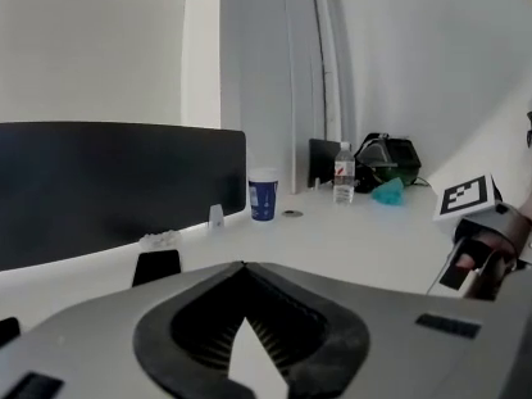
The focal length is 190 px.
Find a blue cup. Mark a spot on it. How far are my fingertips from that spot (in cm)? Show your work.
Where the fingertips would meet: at (257, 262), depth ≈ 11.0 cm
Blue cup: at (263, 180), depth ≈ 48.3 cm
Ahead = object depth - fingertip depth = 48.3 - 11.0 = 37.3 cm
Right of the fingertips ≈ 3.9 cm
Down from the fingertips ≈ -3.6 cm
Distance = √(ahead² + right² + down²) = √(37.3² + 3.9² + (-3.6)²) = 37.7 cm
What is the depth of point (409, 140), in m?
0.901
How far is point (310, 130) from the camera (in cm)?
116.2
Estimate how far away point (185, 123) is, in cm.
69.9
